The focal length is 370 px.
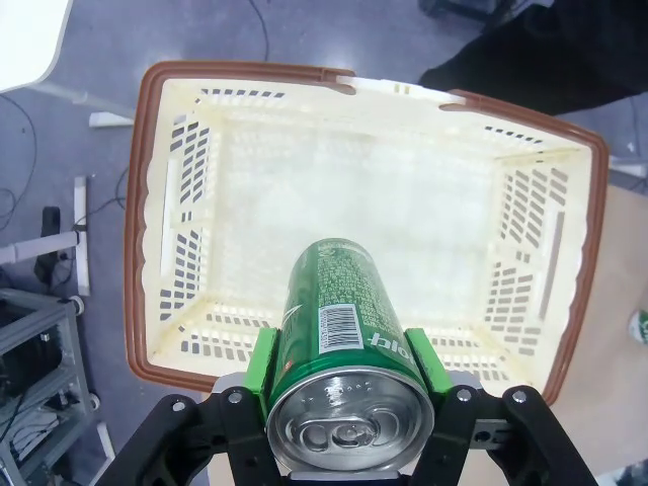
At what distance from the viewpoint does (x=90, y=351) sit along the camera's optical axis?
1.41 m

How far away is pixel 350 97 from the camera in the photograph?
0.27 metres

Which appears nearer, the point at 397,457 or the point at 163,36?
the point at 397,457

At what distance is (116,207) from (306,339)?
1.47 meters

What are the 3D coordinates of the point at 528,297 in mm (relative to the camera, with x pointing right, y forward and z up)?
(217, 346, -50)

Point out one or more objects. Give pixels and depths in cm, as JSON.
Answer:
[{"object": "green can", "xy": [344, 333], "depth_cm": 11.1}]

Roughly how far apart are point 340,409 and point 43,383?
1.52m

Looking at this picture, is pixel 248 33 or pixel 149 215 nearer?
pixel 149 215

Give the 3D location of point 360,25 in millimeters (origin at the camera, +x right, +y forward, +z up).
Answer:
(145, 1226, 859)

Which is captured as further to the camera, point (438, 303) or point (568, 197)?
point (438, 303)

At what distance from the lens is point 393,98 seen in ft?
0.84

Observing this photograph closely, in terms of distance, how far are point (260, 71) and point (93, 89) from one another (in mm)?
1501

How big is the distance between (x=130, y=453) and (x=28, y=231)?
1813 millimetres

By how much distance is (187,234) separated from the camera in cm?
36.2

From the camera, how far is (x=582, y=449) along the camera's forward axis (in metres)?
0.52

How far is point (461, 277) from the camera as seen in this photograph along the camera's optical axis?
46.1 cm

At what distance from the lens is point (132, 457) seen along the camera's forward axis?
74 millimetres

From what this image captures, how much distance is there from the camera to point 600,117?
3.927 ft
